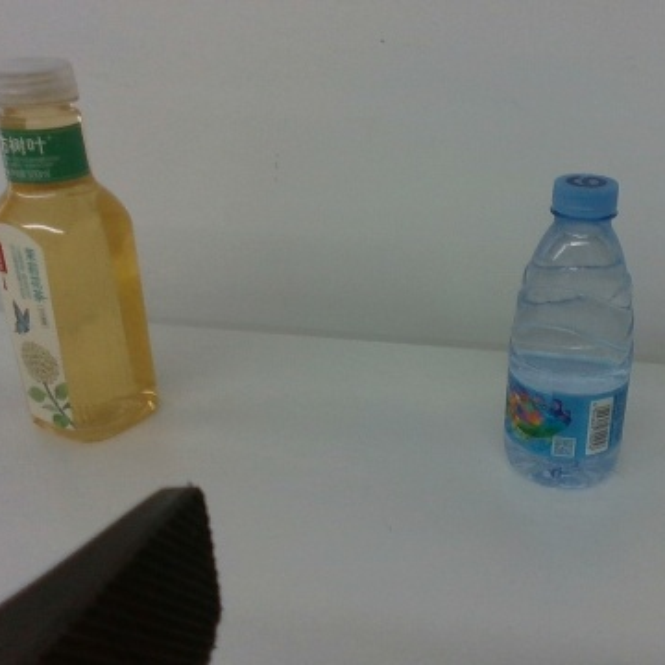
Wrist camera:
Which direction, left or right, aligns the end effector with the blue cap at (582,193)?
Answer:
The blue cap at (582,193)? right.
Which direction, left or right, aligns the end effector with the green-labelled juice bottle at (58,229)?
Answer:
The green-labelled juice bottle at (58,229)? left.
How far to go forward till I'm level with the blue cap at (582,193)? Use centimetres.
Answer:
32.5 centimetres in the pointing direction.
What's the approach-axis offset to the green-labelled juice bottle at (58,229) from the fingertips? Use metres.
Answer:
0.326 metres from the fingertips.
